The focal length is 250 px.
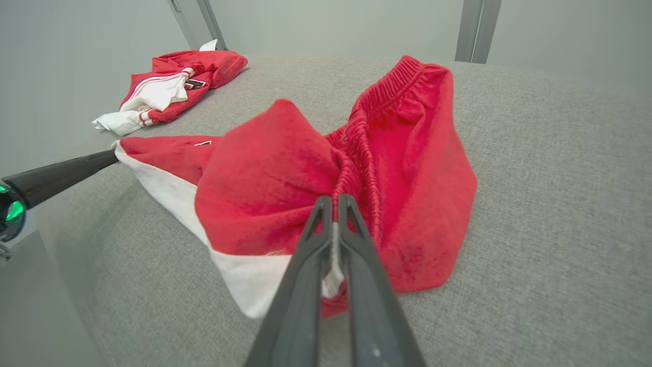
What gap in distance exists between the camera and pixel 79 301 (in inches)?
7.59

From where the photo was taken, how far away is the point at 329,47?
79.2 cm

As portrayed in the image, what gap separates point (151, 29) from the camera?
727 mm

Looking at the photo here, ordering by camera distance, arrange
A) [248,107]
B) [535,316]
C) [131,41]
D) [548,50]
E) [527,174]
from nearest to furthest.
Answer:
[535,316]
[527,174]
[248,107]
[548,50]
[131,41]

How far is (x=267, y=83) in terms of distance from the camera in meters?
0.360

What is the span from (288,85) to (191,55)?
0.208 m

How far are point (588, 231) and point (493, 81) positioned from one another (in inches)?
7.74

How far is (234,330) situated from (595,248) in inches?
8.11

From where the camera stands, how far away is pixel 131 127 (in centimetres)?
33.7

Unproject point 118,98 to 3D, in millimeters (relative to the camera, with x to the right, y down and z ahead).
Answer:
(-614, -252, 725)

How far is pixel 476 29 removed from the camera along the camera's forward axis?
1.782 feet

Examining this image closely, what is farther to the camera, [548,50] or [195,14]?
[195,14]

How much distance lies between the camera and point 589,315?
0.112m

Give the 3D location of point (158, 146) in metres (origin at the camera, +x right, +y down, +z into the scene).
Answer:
(-0.145, -0.032, 0.214)

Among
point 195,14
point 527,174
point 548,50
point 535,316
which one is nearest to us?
point 535,316

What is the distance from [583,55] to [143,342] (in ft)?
2.521

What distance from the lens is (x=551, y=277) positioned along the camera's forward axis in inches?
4.95

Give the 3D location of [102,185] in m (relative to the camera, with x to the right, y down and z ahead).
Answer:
(-0.250, 0.002, 0.273)

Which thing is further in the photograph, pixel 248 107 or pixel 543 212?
pixel 248 107

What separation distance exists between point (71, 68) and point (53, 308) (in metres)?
0.727

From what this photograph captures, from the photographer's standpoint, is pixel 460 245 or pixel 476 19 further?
pixel 476 19

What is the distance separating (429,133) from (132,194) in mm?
278

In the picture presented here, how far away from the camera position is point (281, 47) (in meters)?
0.908
